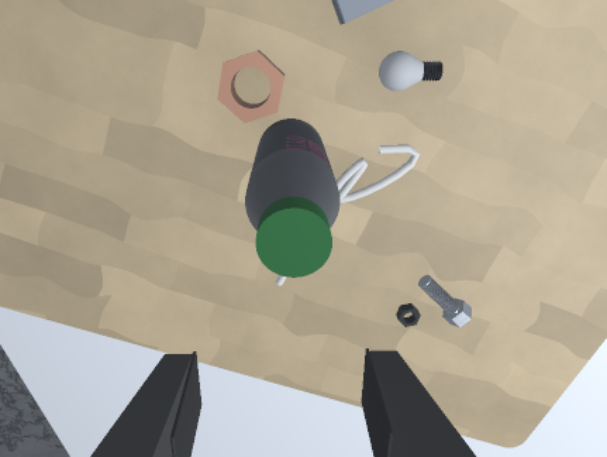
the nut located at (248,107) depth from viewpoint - 27.3 centimetres
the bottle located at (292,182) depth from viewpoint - 18.6 centimetres
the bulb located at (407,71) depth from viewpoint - 26.4 centimetres
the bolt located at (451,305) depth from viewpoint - 34.4 centimetres
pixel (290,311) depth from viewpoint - 35.9 centimetres
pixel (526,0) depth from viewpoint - 27.2 centimetres
